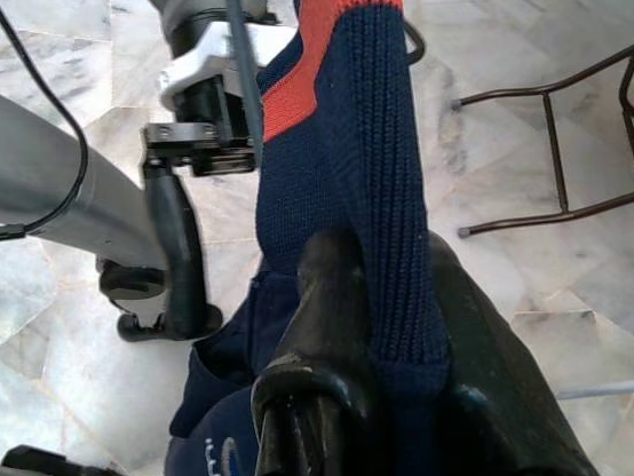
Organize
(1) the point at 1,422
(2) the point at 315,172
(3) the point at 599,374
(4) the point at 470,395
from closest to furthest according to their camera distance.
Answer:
(4) the point at 470,395, (2) the point at 315,172, (1) the point at 1,422, (3) the point at 599,374

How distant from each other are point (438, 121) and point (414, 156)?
1.216 metres

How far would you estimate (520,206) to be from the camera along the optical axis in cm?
111.4

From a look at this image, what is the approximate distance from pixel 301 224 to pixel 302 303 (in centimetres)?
5.2

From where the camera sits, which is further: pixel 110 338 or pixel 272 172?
pixel 110 338

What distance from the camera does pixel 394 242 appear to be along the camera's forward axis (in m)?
0.060

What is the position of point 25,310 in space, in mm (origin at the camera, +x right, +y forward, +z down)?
(-535, 861, 133)

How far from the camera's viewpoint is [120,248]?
0.456 m

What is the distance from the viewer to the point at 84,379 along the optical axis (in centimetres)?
82.9

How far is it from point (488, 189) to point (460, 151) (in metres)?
0.122

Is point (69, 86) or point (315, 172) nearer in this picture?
point (315, 172)

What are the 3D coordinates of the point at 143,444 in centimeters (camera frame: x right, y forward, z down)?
(-29.7, 80.1, 35.4)

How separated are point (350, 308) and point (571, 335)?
111.1 centimetres

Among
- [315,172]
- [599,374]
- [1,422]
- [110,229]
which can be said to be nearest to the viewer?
[315,172]

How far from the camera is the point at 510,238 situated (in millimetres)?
1075

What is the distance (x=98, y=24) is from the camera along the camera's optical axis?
1145mm

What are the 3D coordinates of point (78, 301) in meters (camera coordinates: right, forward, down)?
(-0.449, 0.880, 0.119)

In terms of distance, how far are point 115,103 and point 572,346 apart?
116.3cm

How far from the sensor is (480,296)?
0.224 ft

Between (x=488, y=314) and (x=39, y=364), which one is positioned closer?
(x=488, y=314)

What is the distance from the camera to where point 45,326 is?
855 millimetres

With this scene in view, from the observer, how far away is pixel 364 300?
64mm

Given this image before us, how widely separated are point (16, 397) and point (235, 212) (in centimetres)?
51.1
